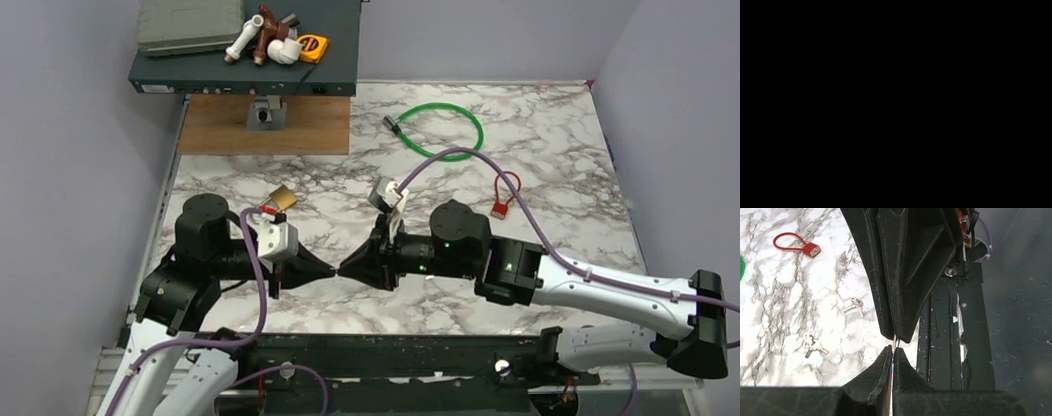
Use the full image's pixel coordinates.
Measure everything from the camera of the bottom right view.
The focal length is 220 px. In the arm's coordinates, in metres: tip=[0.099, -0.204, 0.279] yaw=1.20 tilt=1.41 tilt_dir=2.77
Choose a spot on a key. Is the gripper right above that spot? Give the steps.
Key: pixel (895, 340)
Spot straight below the gripper: (900, 413)
Error right in the image ≈ 0.001 m
Error up in the image ≈ 0.005 m
Image right, in the arm's axes = (cos(yaw), sin(yaw)) = (cos(1.20), sin(1.20)) = (0.362, 0.932)
Image up, in the arm's axes = (-sin(yaw), cos(yaw)) = (-0.932, 0.362)
Move = error right · image right + error up · image up = 0.001 · (0.362, 0.932) + 0.005 · (-0.932, 0.362) = (-0.004, 0.003) m
Goal = tip + move = (0.099, -0.204) + (-0.004, 0.003) = (0.095, -0.201) m
Length of the move = √((-0.004)² + 0.003²) = 0.005 m
Lined up (within 0.02 m)? 0.005 < 0.02, so yes
